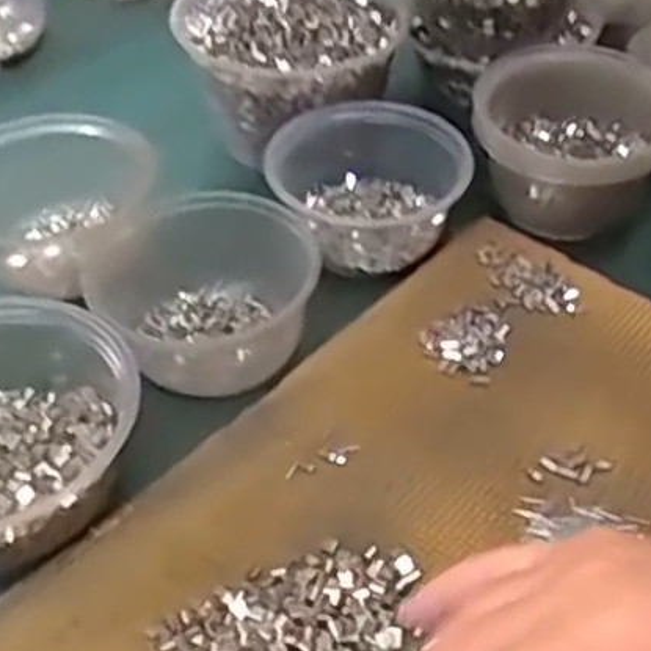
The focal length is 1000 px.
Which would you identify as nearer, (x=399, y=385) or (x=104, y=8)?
(x=399, y=385)

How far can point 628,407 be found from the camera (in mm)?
485

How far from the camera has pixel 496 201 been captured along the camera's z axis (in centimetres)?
59.4

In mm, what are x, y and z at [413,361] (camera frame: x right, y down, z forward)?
(46, 19, 519)

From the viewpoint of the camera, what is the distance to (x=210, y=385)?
51.7cm

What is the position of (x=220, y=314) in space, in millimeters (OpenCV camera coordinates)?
(-57, -6, 556)

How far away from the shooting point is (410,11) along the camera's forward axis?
0.645 metres

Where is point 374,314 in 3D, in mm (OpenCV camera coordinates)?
(27, -6, 548)

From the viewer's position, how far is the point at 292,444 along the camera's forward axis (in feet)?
1.583

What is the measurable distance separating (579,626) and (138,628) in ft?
0.702

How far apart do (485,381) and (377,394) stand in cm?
5.5

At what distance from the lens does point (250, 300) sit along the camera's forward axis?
1.841 feet

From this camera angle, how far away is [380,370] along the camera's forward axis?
51.5cm

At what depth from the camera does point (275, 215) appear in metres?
0.536

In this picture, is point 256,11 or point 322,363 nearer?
point 322,363

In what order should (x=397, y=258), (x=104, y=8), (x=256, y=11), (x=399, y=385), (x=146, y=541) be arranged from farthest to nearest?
(x=104, y=8), (x=256, y=11), (x=397, y=258), (x=399, y=385), (x=146, y=541)

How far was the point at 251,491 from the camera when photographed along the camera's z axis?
46.2cm

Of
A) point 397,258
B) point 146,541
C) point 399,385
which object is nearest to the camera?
point 146,541

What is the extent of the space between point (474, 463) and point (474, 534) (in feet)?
0.132

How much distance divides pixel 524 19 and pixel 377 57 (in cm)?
9.2

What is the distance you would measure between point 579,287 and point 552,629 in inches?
11.71

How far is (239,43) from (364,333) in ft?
0.670

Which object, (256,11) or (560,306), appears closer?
(560,306)
